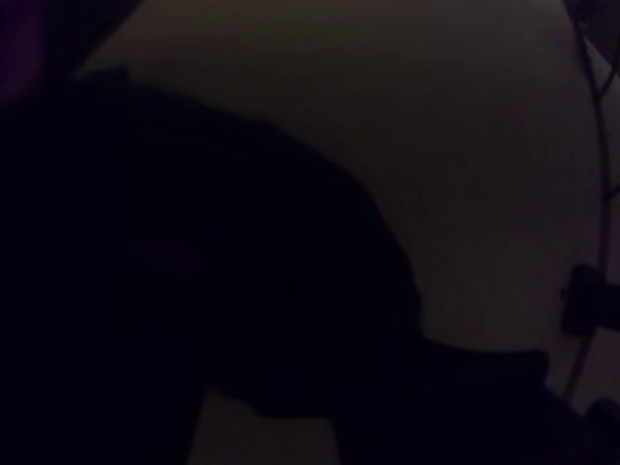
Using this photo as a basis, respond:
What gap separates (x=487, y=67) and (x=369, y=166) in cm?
10.7

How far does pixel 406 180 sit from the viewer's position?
0.14 meters

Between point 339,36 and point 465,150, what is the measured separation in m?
0.09

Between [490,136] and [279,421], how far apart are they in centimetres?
17.7

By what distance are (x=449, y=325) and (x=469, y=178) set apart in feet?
0.24

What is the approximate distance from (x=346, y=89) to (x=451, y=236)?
0.08 m

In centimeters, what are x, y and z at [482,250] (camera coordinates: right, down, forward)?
(8.8, 0.8, 14.2)

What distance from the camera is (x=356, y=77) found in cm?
13.7

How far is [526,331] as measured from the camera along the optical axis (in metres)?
0.14

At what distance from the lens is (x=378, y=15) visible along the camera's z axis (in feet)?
0.46

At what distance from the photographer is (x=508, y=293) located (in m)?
0.14

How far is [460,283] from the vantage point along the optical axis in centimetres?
14.0

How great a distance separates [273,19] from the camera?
0.439ft

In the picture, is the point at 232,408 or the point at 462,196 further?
the point at 462,196

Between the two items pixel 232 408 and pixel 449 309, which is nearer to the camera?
pixel 232 408

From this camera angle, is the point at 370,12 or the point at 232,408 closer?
the point at 232,408

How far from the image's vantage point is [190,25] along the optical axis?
12.9cm

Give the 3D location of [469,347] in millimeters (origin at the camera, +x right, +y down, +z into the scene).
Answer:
(84, 58, 140)

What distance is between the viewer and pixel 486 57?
147 mm

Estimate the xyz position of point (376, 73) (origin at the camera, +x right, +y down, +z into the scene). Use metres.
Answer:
(0.035, -0.077, 0.138)

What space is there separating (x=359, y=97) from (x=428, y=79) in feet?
0.14
